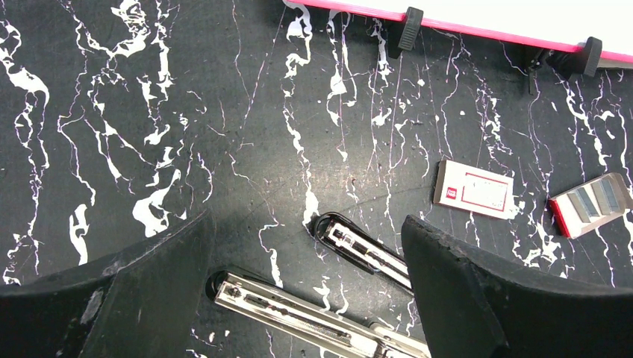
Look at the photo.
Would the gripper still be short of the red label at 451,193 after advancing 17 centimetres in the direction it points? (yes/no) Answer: No
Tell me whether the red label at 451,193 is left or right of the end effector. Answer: Right
